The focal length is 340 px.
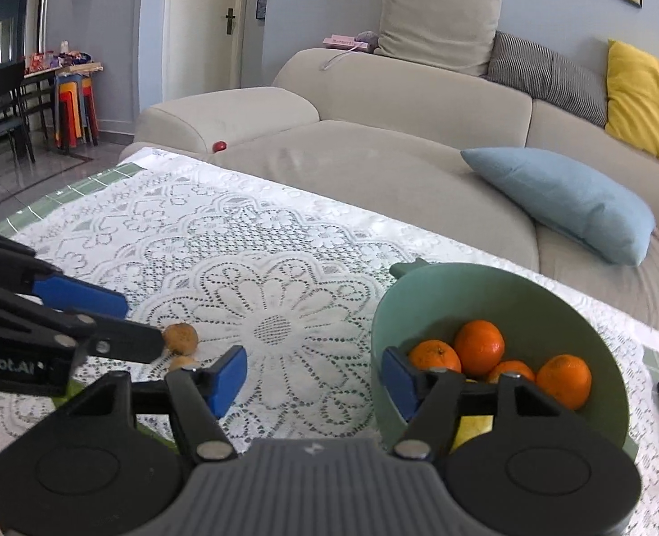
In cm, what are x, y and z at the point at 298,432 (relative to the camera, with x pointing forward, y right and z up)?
(21.1, -2.0, -11.2)

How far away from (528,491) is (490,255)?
0.455m

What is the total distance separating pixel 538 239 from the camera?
1.882ft

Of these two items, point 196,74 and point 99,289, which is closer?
point 99,289

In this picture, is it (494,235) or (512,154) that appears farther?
(512,154)

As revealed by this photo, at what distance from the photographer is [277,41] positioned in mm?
1338

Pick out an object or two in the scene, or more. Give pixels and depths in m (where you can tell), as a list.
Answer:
- white lace cloth (274, 284)
- green bowl (544, 294): 0.242 m
- desk (71, 190): 0.482 m

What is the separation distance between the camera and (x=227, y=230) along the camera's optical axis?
0.417 meters

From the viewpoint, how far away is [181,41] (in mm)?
1938

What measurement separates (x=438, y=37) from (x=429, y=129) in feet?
1.247

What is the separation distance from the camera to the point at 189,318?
0.934 ft

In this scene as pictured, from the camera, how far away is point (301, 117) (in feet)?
3.541

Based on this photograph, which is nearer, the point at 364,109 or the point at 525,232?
the point at 525,232

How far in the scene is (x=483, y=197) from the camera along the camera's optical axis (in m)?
0.619

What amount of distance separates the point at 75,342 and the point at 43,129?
153.10 inches

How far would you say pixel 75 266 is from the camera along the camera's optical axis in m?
0.318

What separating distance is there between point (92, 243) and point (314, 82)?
1.084m

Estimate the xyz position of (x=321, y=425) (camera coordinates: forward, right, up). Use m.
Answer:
(0.218, -0.005, -0.110)
